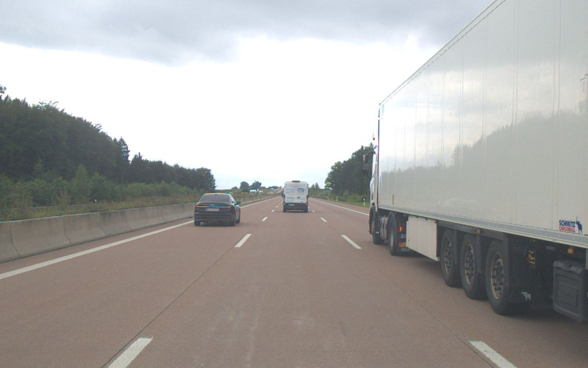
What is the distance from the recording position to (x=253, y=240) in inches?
839

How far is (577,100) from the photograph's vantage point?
6195 millimetres

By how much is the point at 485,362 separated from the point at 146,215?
947 inches

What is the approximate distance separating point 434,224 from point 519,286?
455 centimetres

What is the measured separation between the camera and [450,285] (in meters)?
11.3

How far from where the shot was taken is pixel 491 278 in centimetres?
914

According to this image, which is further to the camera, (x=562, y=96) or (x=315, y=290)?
(x=315, y=290)

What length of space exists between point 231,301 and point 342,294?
1.78 metres

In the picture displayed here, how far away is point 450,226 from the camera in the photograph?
11321 mm

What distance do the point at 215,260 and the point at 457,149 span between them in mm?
6638

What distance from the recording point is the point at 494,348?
663cm

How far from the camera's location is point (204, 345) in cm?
675

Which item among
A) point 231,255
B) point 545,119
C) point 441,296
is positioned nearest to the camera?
point 545,119

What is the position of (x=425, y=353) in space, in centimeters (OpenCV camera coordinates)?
(128, 158, 646)

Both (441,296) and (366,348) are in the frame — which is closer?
(366,348)

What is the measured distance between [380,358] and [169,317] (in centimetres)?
297

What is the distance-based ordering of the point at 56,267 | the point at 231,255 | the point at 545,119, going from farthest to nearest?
the point at 231,255
the point at 56,267
the point at 545,119

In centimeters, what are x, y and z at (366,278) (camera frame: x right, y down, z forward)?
(132, 165, 1206)

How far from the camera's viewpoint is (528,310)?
302 inches

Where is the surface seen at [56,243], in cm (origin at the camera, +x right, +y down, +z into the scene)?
(-622, 149, 1750)

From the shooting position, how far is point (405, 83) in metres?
15.4

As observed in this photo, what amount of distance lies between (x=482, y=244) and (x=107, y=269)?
7255 mm
